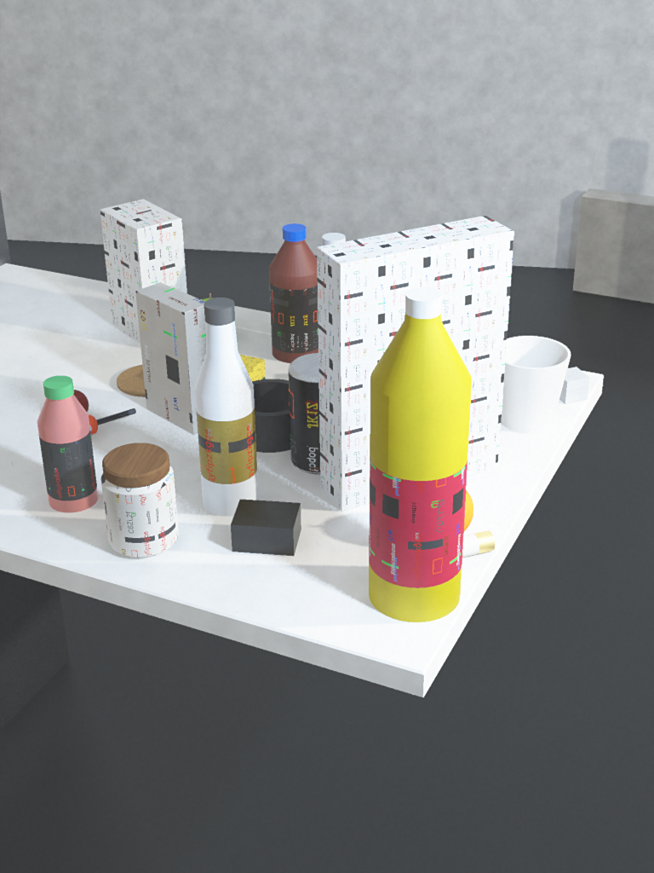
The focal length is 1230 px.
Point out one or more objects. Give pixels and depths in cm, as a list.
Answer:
- box (140,257): 159.2 cm
- block (266,527): 122.6 cm

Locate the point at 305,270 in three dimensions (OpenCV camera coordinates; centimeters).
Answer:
(-2.7, -20.9, 155.6)

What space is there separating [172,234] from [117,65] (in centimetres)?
253.0

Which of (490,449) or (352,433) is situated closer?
(352,433)

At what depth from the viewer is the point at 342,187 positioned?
13.113ft

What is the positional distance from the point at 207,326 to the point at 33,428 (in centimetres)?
35.9

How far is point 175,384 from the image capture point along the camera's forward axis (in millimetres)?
1441

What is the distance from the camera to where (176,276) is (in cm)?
163.8

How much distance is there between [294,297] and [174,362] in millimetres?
215

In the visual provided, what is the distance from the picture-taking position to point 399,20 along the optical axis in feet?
12.166

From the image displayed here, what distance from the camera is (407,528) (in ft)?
3.588

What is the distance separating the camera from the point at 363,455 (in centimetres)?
128.6

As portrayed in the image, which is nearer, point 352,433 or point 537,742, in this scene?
point 352,433

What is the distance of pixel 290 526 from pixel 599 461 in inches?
73.17

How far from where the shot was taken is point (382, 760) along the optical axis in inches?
82.87

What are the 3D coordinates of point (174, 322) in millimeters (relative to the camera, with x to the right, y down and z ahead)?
(-172, -129, 1396)

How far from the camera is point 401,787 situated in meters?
2.052

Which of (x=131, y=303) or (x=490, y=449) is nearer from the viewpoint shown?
(x=490, y=449)
